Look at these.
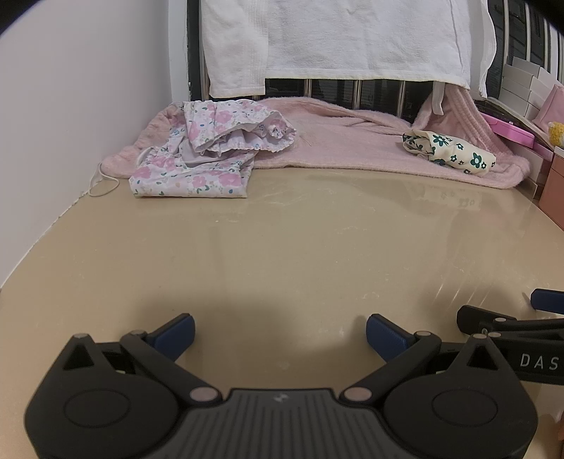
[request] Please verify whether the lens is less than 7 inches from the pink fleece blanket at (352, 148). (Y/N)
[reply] N
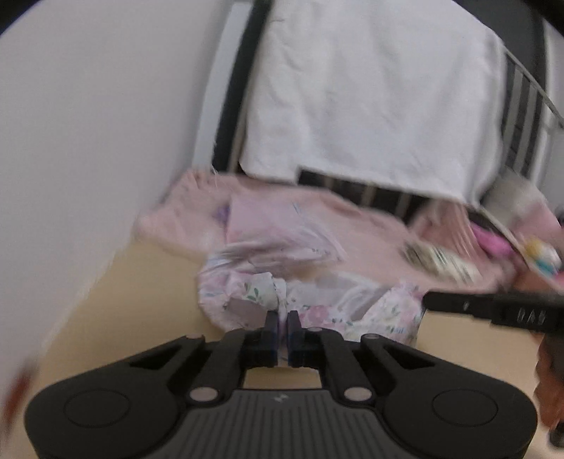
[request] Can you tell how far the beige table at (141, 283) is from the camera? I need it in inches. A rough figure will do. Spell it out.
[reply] twelve inches
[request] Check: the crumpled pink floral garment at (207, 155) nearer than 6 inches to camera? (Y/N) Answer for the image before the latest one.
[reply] N
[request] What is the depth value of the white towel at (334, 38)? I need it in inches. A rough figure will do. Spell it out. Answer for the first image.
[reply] seventeen inches
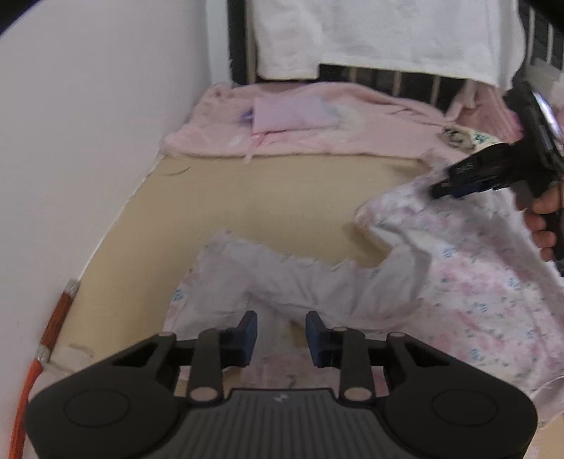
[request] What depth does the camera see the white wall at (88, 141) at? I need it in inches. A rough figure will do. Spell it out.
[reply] eight inches
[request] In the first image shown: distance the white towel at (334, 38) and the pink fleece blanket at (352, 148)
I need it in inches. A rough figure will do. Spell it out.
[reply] twelve inches
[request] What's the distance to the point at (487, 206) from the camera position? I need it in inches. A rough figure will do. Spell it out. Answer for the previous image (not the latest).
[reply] twenty-eight inches
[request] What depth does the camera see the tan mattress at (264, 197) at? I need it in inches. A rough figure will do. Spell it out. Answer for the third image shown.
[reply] eleven inches
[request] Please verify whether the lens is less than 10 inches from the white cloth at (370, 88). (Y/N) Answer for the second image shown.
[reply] N
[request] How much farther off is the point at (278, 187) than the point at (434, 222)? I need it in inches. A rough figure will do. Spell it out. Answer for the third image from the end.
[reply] two inches
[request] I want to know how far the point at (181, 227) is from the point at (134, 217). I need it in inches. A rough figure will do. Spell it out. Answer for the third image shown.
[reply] three inches
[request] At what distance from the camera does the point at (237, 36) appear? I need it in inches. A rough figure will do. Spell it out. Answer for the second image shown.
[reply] twenty-one inches
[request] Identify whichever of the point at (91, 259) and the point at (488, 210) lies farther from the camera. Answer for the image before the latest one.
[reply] the point at (488, 210)
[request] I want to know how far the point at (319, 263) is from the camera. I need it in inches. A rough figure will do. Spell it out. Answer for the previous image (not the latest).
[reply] seventeen inches
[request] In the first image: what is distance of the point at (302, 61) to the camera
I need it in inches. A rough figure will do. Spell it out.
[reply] eighteen inches
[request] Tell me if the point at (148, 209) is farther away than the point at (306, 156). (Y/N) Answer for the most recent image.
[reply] N
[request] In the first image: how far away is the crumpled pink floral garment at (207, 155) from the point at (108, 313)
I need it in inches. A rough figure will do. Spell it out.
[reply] nine inches
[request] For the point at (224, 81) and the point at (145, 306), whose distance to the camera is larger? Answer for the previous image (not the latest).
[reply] the point at (224, 81)
